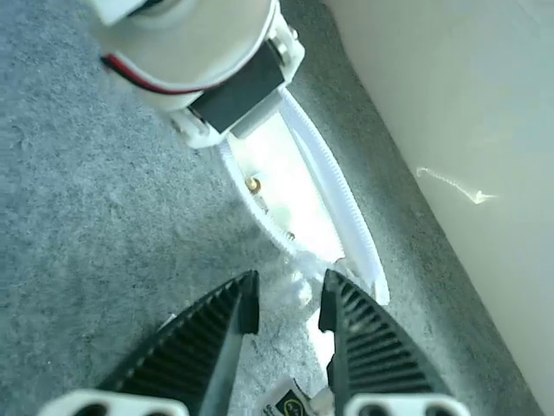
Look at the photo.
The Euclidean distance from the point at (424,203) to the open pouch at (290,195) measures 21.9 centimetres.
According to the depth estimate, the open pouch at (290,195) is 40.2 centimetres from the camera.
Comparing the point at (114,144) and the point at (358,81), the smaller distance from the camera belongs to the point at (114,144).
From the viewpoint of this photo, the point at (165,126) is 36.4 centimetres away.
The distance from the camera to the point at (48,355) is 22.8 centimetres.
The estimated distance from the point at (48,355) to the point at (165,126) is 21.3 centimetres.
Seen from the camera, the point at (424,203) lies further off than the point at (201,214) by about 19.2 centimetres.
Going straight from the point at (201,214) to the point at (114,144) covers 9.2 centimetres.
